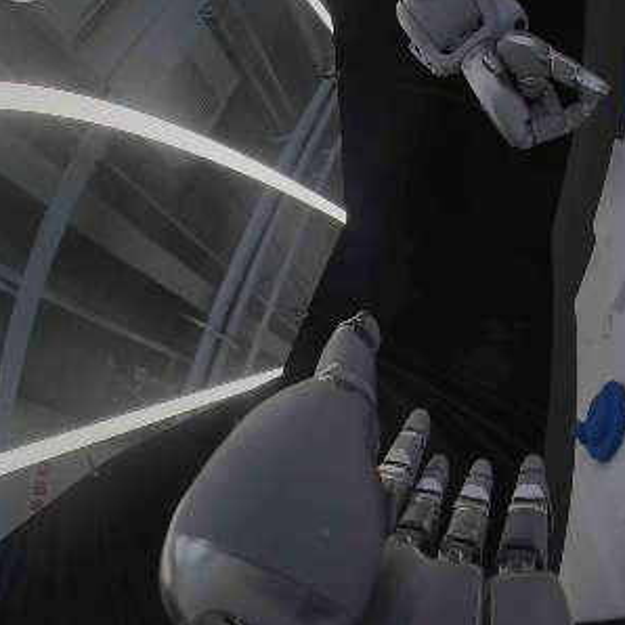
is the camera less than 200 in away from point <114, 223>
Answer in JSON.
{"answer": true}

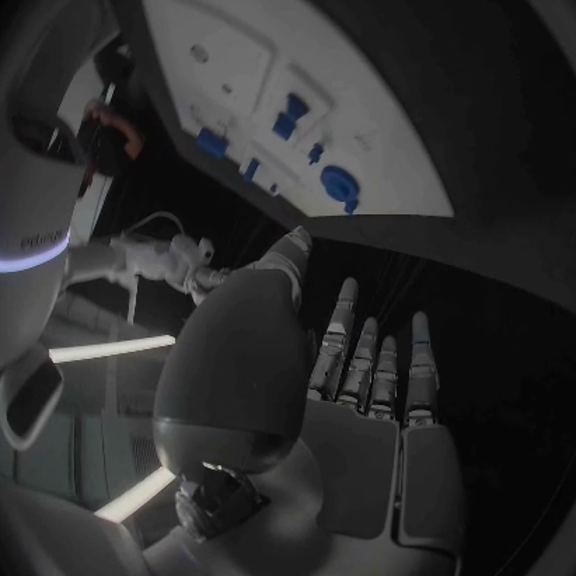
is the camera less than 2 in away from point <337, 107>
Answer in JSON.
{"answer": false}

